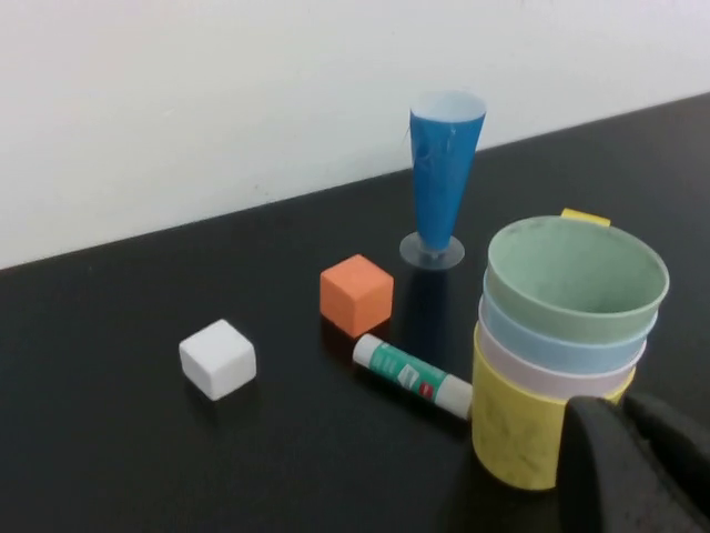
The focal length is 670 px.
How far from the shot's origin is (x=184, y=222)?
1.962ft

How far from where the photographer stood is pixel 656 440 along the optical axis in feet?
0.319

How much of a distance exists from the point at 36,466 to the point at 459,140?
332 millimetres

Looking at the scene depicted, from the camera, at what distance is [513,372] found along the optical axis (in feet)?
1.053

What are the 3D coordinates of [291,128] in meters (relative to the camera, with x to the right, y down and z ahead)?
(-0.059, -0.129, 0.602)

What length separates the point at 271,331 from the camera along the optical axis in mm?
474

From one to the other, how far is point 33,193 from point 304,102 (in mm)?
232

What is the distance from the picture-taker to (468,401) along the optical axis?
39.6 cm

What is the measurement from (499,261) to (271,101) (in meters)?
0.321

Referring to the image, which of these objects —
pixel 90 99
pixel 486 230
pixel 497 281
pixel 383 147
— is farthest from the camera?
pixel 383 147

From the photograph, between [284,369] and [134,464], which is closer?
[134,464]

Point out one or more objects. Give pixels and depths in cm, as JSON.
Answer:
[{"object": "glue stick", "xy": [413, 376], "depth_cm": 41.0}]

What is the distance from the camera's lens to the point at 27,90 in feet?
1.566

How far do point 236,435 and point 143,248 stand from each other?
224 mm

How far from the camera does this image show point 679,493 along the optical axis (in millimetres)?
82

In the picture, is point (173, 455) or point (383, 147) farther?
point (383, 147)

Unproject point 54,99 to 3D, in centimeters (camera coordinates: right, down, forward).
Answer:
(-21.7, -12.5, 48.9)

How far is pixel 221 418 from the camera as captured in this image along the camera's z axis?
40.8cm
